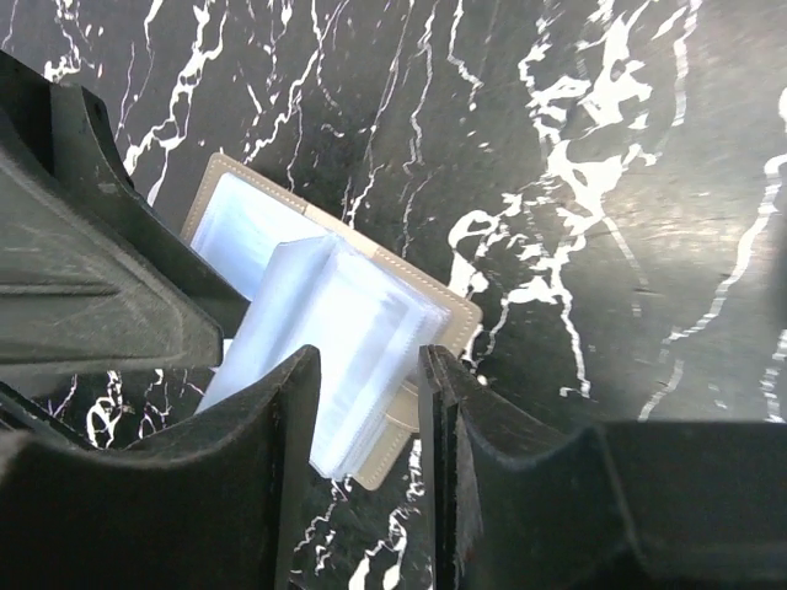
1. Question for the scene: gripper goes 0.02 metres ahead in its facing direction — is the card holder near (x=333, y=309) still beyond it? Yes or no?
Yes.
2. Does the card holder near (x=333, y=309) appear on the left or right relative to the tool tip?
Left.
